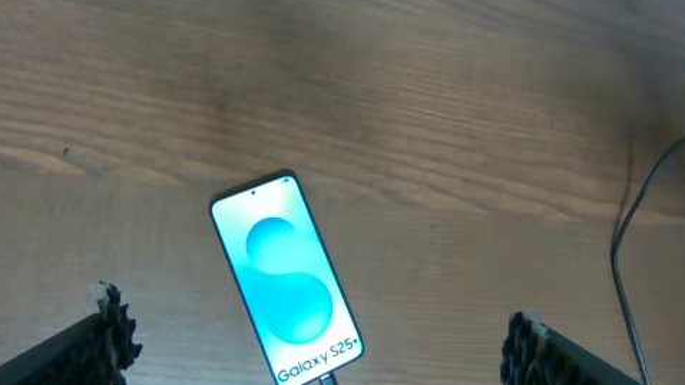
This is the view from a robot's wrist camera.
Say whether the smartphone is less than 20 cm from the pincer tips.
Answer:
No.
